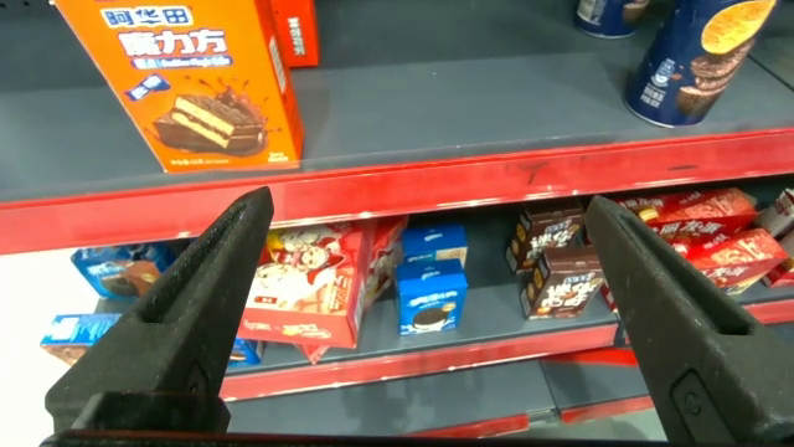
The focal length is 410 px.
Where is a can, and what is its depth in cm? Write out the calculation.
Position in the image: (704, 41)
Opposite edges: (660, 30), (733, 74)
Apparent size = √((733 - 660)² + (74 - 30)²) = 85 px
Real size ≈ 6.1 cm
Distance from the camera = focal length × real size / apparent size = 410 × 6.1 / 85 = 29.4 cm
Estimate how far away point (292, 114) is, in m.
0.289
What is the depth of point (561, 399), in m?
1.024
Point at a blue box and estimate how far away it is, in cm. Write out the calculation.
Position in the image: (431, 281)
Opposite edges: (399, 299), (464, 294)
Apparent size = √((464 - 399)² + (299 - 294)²) = 65 px
Real size ≈ 9.5 cm
Distance from the camera = focal length × real size / apparent size = 410 × 9.5 / 65 = 59.9 cm
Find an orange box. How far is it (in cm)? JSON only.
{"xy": [182, 54], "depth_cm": 23.1}
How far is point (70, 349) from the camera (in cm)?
56.4
